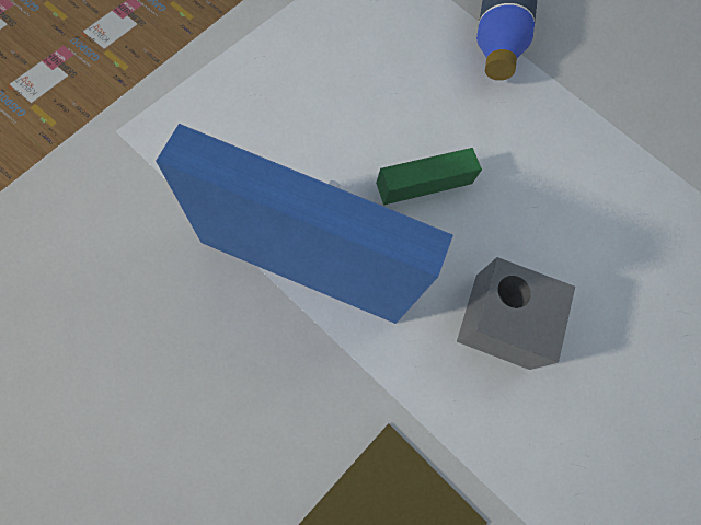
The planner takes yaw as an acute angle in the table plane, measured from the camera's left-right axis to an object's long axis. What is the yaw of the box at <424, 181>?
17 deg

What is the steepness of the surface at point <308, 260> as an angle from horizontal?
90 deg

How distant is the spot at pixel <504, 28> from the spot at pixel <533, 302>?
11 inches

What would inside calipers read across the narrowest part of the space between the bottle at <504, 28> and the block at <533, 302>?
8 inches

